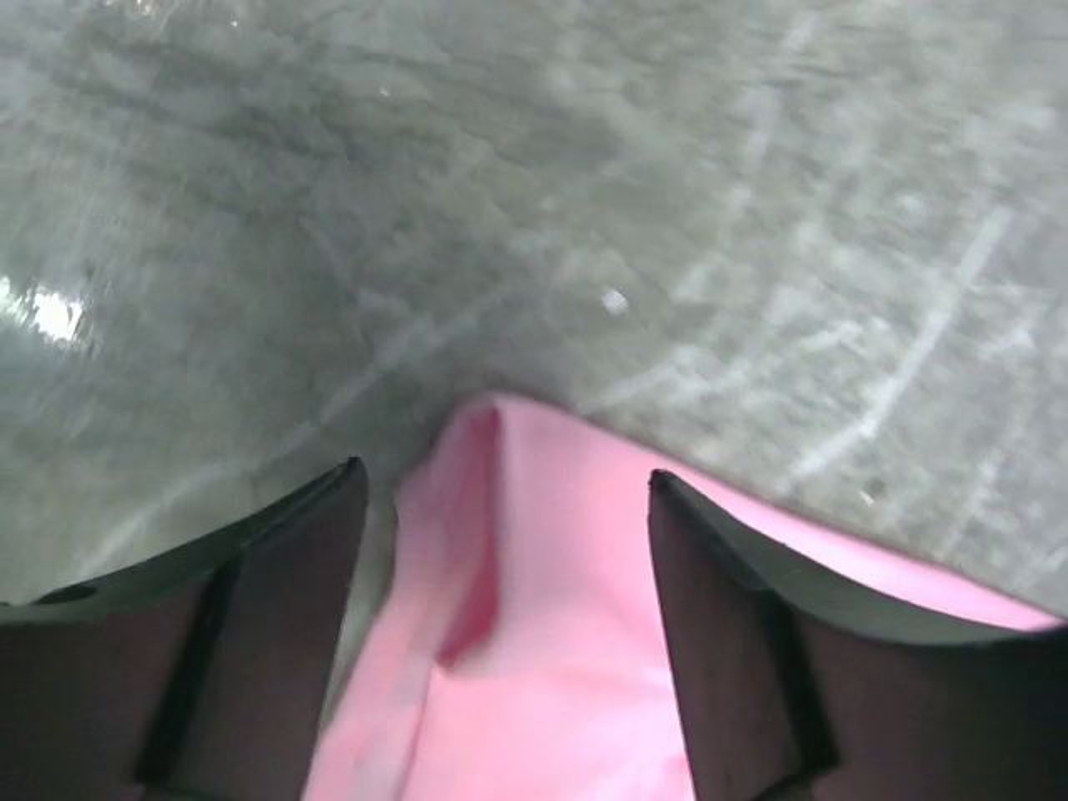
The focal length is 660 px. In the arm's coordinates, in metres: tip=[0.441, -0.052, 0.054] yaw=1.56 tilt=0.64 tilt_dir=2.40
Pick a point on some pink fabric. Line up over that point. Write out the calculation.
Pink fabric: pixel (513, 676)
Going straight down, the gripper lands at: (446, 413)
Error right in the picture ≈ 0.022 m
Error up in the picture ≈ -0.114 m
Picture right, in the arm's axes = (cos(yaw), sin(yaw)) = (cos(1.56), sin(1.56)) = (0.011, 1.000)
Picture up, in the arm's axes = (-sin(yaw), cos(yaw)) = (-1.000, 0.011)
Move = error right × picture right + error up × picture up = 0.022 × (0.011, 1.000) + (-0.114) × (-1.000, 0.011) = (0.114, 0.021) m
Goal = tip + move = (0.441, -0.052) + (0.114, 0.021) = (0.555, -0.031) m
Distance to move = √(0.114² + 0.021²) = 0.116 m
Already lined up (within 0.02 m)? 0.116 ≥ 0.02, so no
